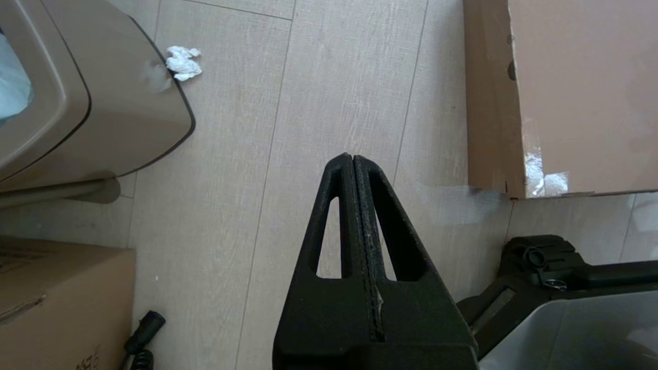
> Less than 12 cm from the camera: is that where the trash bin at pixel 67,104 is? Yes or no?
No
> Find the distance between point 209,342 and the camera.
62.9 cm
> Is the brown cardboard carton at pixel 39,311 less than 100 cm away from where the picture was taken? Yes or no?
Yes
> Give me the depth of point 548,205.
63.1 cm
